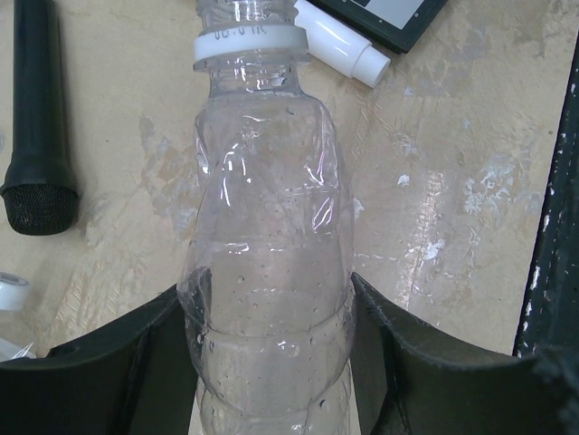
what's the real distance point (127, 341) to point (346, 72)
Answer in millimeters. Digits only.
266
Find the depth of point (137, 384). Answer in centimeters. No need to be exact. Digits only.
8
